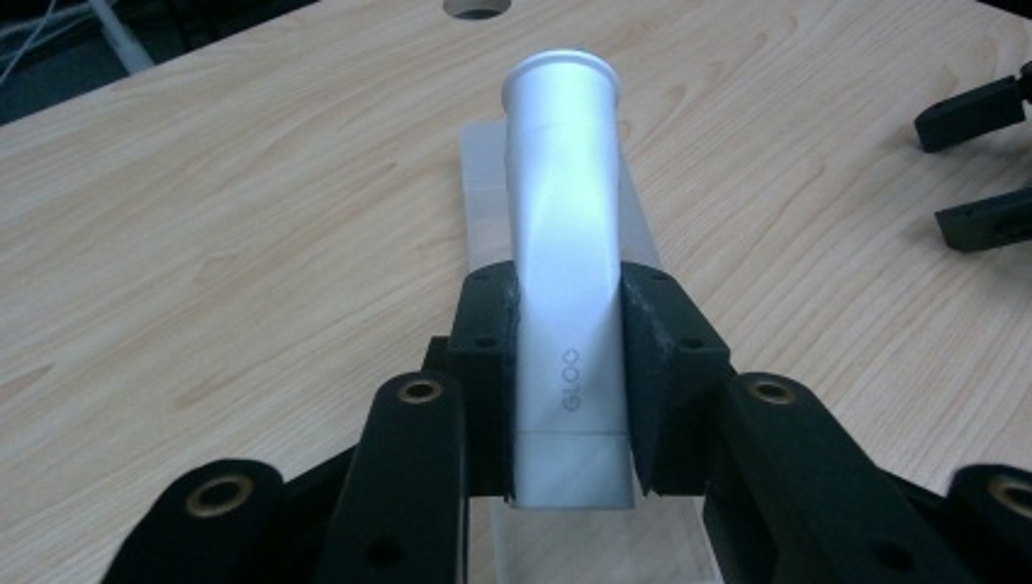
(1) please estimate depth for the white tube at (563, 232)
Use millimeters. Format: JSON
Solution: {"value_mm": 104}
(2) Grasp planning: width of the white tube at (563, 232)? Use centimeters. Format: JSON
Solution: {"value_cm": 1.9}
